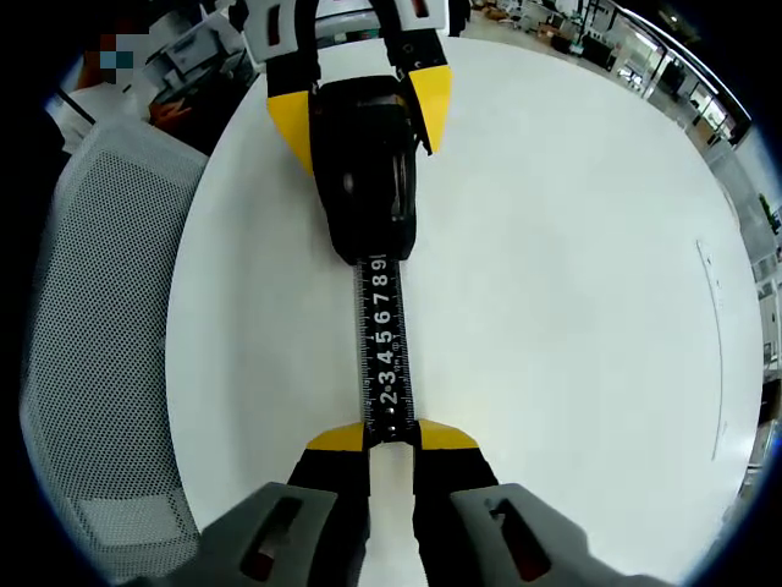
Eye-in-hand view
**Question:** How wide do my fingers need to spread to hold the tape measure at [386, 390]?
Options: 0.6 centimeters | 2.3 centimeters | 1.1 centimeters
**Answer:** 2.3 centimeters

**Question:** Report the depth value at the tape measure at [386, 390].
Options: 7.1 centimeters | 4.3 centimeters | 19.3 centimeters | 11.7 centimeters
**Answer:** 11.7 centimeters

